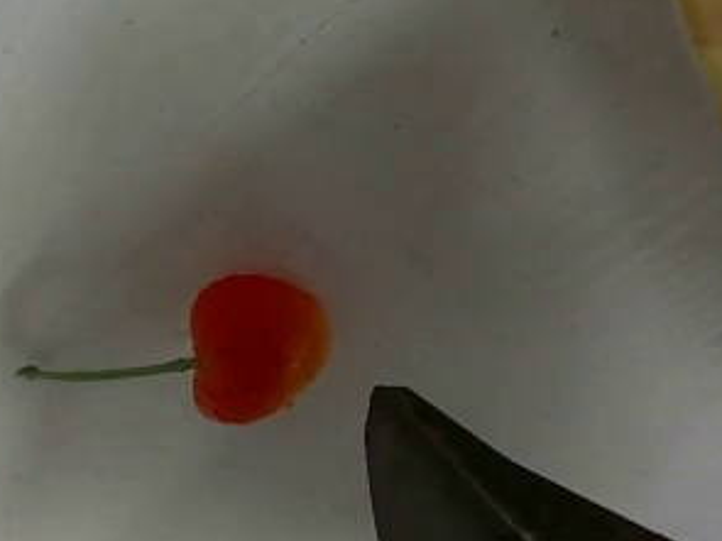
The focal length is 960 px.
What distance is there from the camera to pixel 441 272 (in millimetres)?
163

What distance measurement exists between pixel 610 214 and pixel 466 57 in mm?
35

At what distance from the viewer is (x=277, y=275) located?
0.529ft

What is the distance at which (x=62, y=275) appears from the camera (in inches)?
6.28

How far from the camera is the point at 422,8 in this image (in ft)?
0.466

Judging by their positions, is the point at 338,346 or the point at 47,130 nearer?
the point at 47,130

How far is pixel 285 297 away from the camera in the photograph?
0.158m

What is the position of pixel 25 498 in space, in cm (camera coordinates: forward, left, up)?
(18.3, 6.6, -4.6)

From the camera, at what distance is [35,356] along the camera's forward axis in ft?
0.547

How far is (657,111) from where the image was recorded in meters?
0.152

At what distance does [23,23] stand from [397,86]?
57 millimetres

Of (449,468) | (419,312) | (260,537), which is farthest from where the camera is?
(260,537)

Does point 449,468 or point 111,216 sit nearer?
point 449,468

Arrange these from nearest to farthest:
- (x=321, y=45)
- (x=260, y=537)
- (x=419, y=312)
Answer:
(x=321, y=45) < (x=419, y=312) < (x=260, y=537)

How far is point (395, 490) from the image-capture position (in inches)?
5.18

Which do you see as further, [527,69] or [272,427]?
[272,427]

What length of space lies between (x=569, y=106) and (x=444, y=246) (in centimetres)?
2.8

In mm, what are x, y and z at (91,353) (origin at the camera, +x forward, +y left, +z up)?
(167, 48, -15)

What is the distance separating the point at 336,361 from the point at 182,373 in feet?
0.090

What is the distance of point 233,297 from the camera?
156 millimetres

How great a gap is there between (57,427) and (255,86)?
0.076 meters

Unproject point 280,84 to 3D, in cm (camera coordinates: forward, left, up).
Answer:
(14.6, 1.2, 2.8)

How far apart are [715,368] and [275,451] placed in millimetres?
76
